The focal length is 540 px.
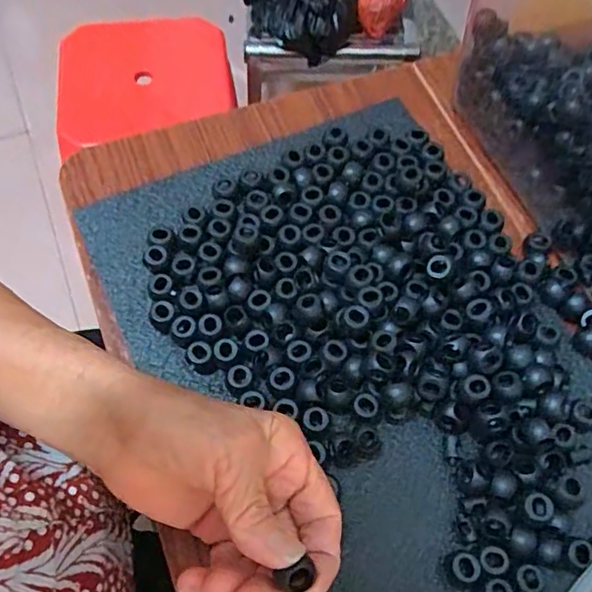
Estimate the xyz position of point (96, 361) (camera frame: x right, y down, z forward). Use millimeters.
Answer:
(-95, 32, 253)

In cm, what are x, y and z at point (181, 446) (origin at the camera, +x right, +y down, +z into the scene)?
(-4.9, 6.4, 21.9)

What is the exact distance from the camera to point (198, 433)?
22.1cm

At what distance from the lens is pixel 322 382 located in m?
0.301

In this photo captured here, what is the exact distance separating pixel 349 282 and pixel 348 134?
12.7 centimetres

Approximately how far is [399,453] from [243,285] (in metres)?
0.134

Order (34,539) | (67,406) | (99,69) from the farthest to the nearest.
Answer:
(99,69)
(34,539)
(67,406)

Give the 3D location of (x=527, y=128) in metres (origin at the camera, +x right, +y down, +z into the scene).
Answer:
(0.145, -0.103, 0.371)

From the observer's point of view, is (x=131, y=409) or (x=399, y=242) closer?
(x=131, y=409)

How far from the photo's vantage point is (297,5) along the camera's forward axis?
0.946 metres

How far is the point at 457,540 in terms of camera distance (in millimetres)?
272

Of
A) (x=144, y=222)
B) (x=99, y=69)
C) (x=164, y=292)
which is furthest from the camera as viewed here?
(x=99, y=69)

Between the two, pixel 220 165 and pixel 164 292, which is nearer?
pixel 164 292

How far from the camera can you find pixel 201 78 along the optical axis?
85.8 cm

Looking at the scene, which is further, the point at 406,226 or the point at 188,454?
the point at 406,226

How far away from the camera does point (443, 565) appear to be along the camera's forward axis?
0.267 m

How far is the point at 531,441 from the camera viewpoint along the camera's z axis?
284 millimetres

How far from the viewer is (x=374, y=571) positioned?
265 millimetres

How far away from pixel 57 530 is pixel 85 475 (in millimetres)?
48

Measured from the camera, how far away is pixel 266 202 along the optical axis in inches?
14.32

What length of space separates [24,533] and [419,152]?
1.116ft

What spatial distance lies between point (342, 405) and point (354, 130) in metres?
0.203

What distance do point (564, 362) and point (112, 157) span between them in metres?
0.328
